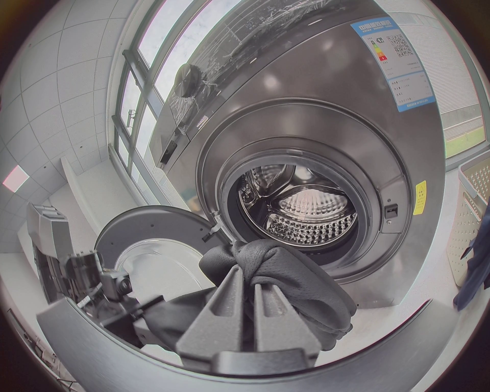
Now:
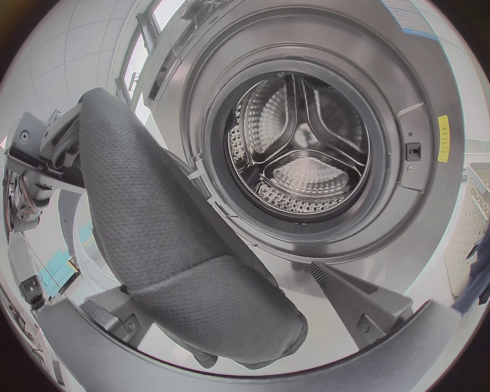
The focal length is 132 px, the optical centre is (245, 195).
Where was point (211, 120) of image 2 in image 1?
[227, 192]
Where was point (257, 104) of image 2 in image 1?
hidden
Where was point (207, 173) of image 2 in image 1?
[225, 225]
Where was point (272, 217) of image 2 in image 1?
hidden
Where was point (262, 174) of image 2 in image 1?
[270, 206]
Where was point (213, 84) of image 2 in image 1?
[224, 164]
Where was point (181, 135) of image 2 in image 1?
[199, 197]
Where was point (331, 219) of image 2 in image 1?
[332, 252]
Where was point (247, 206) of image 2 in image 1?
hidden
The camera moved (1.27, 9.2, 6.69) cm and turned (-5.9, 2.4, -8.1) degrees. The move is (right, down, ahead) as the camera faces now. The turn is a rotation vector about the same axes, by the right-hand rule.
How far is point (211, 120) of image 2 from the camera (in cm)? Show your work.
Same point in image 1: (227, 192)
Lens distortion: too large to triangulate
Depth ~ 21.4 cm
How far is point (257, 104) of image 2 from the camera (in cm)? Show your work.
Same point in image 1: hidden, so can't triangulate
Depth ~ 44.2 cm
